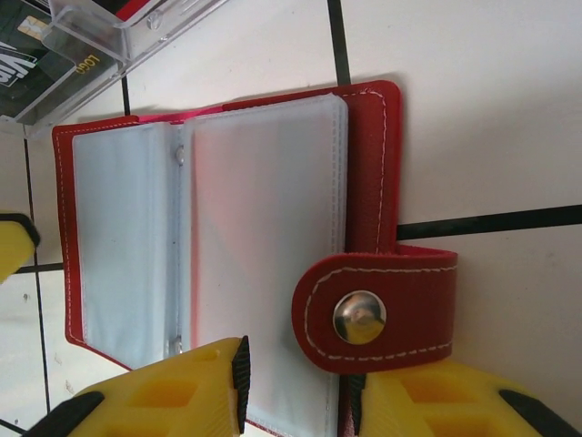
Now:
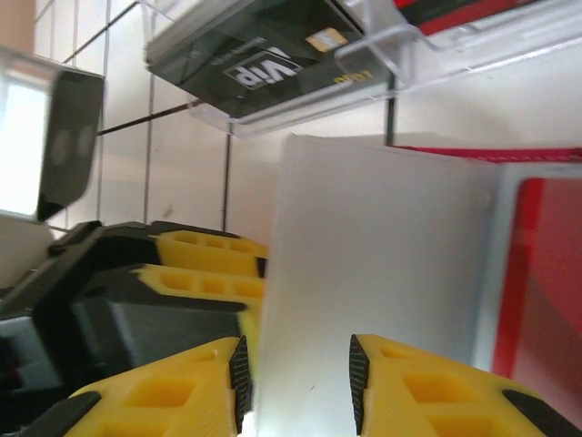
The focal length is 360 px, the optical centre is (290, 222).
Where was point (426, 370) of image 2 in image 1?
on the gripper
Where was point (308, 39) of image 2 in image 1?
[20, 29]
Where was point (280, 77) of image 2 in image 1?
[25, 70]
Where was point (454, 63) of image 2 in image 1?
[154, 39]
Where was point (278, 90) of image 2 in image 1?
[35, 84]
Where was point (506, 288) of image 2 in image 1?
[194, 207]
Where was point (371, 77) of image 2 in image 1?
[99, 61]
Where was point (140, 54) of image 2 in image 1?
out of view
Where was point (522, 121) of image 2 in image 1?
[196, 75]
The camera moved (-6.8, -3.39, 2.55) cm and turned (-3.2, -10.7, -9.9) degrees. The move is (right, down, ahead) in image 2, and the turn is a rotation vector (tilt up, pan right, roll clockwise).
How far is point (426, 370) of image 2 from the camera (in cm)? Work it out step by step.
Match in image 1: it moves with the camera, so can't triangulate
Depth ≈ 7.0 cm
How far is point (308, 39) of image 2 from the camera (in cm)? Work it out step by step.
Match in image 1: (20, 29)
Lens distortion: small
Without the rotation = (20, 29) rotated by (3.2, 10.7, 9.9) degrees = (140, -11)
Shift in x = 140 − 308 = -168 px
Pixels from centre = 140 − 290 = -150 px
Depth = (focal length × move right − pixels from centre × move ahead) / shift = (360 × (-6.8) − (-150) × 2.55) / (-168) = (-2448 − (-382.5)) / (-168) = -2065.5 / (-168) = 12.3 cm
